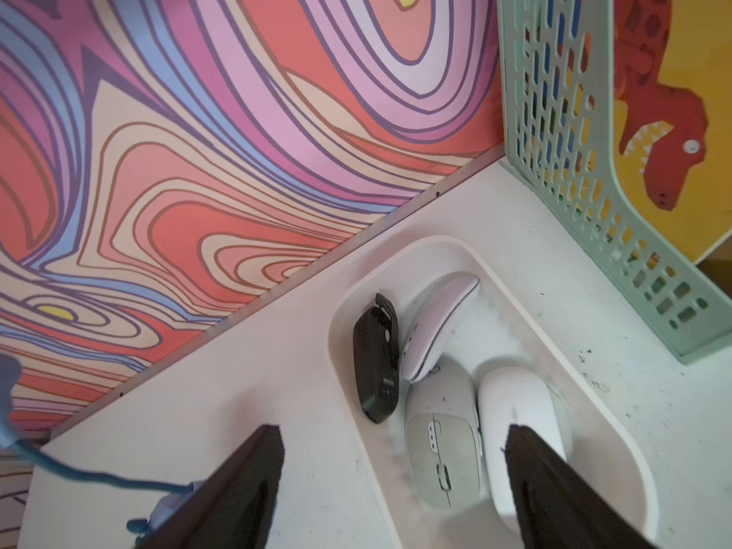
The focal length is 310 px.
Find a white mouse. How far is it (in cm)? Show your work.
Pixel: (443, 441)
Endpoints: (406, 440), (478, 431)
Size in the image = √((478 - 406)² + (440 - 431)²) = 73 px
Physical size ≈ 6.1 cm
Depth = focal length × physical size / size in the image = 310 × 6.1 / 73 = 25.9 cm
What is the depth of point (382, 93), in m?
0.31
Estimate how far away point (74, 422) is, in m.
0.47
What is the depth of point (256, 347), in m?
0.40
